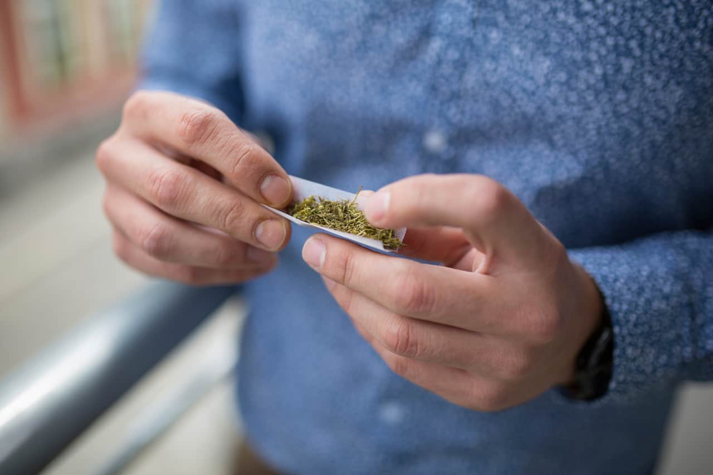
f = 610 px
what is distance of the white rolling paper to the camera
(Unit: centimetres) 26 cm
